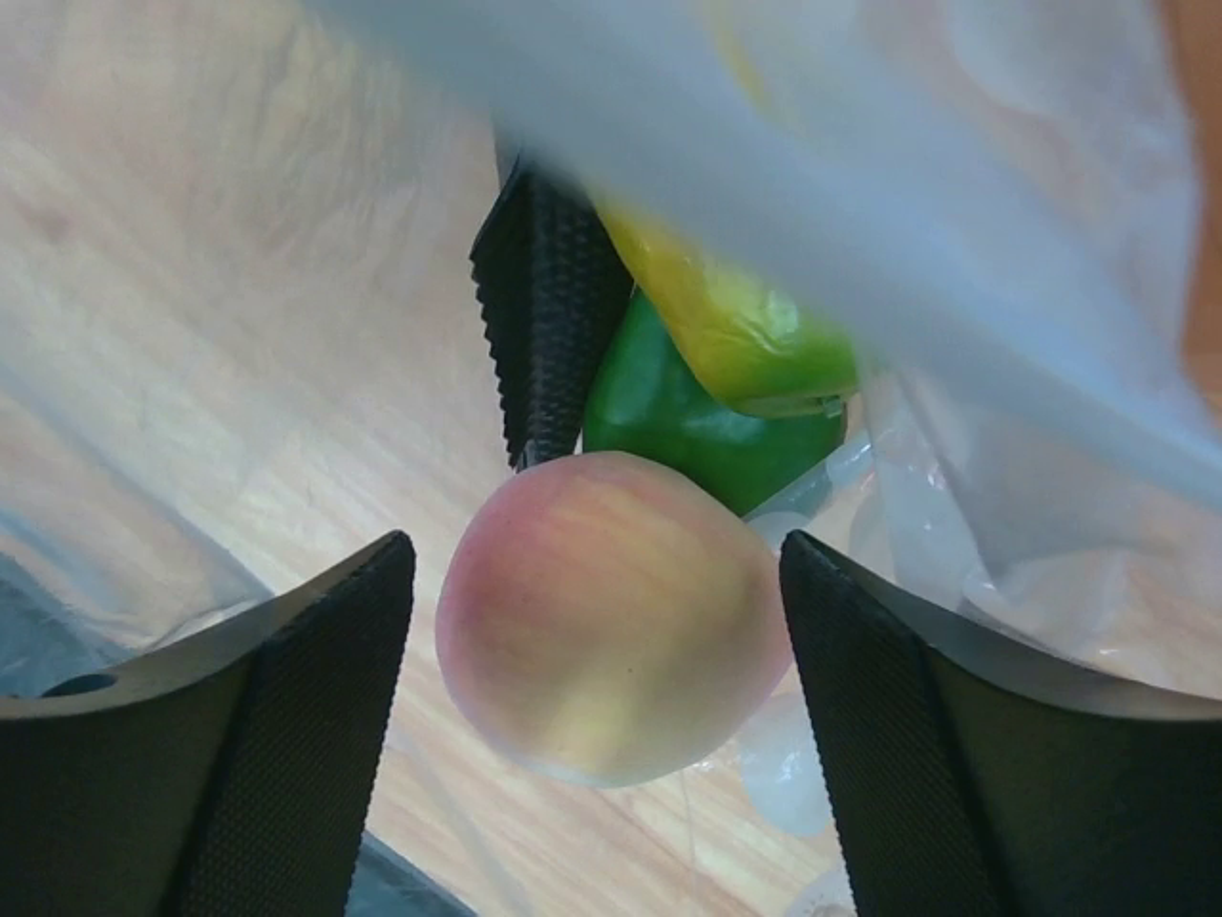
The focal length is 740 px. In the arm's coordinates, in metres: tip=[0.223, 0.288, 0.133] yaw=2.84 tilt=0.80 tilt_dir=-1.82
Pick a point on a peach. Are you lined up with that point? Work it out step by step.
Peach: pixel (613, 635)
Going straight down, the gripper lands at: (599, 551)
Offset right in the picture ~ 0.003 m
Offset up in the picture ~ -0.017 m
Picture right, in the arm's axes = (cos(yaw), sin(yaw)) = (cos(2.84), sin(2.84)) = (-0.955, 0.297)
Picture up, in the arm's axes = (-sin(yaw), cos(yaw)) = (-0.297, -0.955)
Move = offset right * picture right + offset up * picture up = 0.003 * (-0.955, 0.297) + (-0.017) * (-0.297, -0.955) = (0.002, 0.017) m
Target = tip + move = (0.223, 0.288) + (0.002, 0.017) = (0.225, 0.305) m
Length of the move = sqrt(0.002**2 + 0.017**2) = 0.017 m
Lined up (within 0.02 m)? 0.017 < 0.02, so yes
